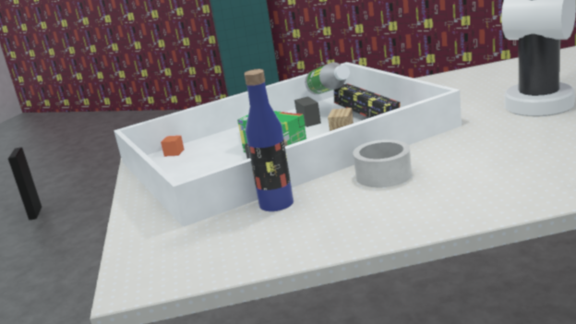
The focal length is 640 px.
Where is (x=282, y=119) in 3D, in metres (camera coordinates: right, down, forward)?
(-0.010, -0.083, 1.256)

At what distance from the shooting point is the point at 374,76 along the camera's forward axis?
1.494 metres

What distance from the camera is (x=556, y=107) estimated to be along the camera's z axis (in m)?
1.264

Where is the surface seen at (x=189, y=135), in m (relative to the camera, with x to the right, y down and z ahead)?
(-0.223, -0.061, 1.440)

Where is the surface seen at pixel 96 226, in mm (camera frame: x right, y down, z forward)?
(-836, 282, 2750)

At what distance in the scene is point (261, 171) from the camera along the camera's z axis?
3.395ft

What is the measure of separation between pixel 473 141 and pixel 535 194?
24.3 cm

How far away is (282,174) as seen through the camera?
104.2cm

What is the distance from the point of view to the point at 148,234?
1.048 m

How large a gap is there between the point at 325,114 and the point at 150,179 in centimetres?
48.1

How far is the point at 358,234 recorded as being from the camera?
95.1 centimetres

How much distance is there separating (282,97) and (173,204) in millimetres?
542

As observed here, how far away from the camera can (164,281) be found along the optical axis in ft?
2.971

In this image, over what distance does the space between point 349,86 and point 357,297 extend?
0.804 metres

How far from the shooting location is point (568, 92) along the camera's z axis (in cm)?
127.5

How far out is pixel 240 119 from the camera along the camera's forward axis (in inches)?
51.06
